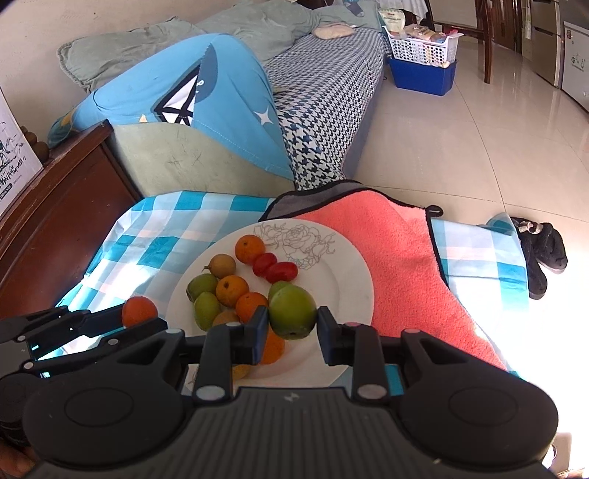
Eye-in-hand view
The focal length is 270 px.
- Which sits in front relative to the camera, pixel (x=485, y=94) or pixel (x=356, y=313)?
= pixel (x=356, y=313)
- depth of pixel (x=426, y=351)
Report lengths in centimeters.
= 7.6
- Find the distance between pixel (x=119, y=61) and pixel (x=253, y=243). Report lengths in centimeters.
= 69.4
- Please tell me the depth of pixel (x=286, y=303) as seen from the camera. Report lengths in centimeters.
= 13.5
